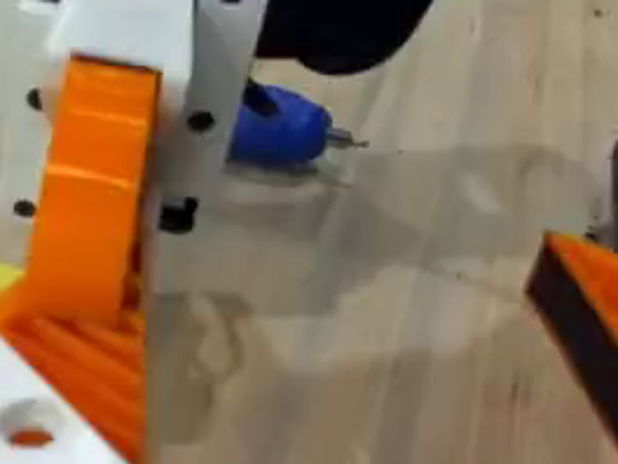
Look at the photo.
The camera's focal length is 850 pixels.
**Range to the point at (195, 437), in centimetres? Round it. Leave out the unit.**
36

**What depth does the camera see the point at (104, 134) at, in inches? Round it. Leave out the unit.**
6

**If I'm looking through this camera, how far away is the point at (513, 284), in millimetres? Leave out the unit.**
479

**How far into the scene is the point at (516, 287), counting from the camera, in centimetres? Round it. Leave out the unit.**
48

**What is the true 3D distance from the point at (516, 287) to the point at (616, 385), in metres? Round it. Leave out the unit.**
0.29

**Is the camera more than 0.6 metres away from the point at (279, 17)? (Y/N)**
N

